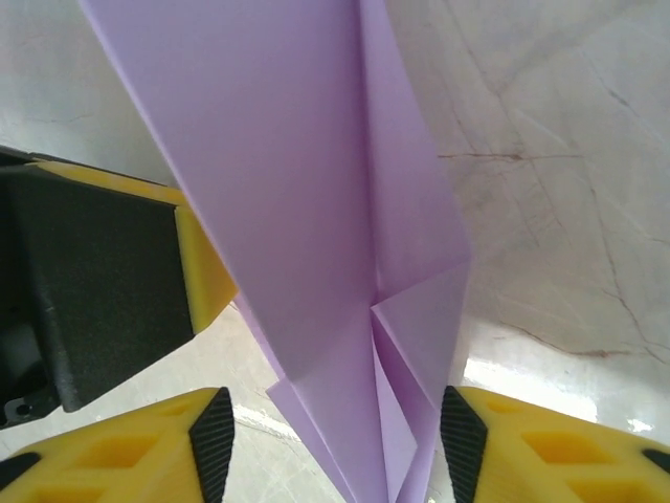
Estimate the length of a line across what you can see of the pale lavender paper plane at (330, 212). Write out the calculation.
Real size ≈ 6.4 cm
Endpoints: (225, 263), (436, 163)
Size in the image = sqrt((436 - 225)^2 + (263 - 163)^2) = 233 px
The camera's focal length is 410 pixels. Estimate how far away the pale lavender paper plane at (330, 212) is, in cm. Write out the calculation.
Depth = focal length * real size / size in the image = 410 * 6.4 / 233 = 11.3 cm
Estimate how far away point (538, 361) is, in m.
0.111
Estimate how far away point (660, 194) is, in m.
0.091
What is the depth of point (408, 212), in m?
0.113
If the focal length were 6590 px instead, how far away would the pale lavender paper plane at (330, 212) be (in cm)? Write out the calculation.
Depth = focal length * real size / size in the image = 6590 * 6.4 / 233 = 181.0 cm
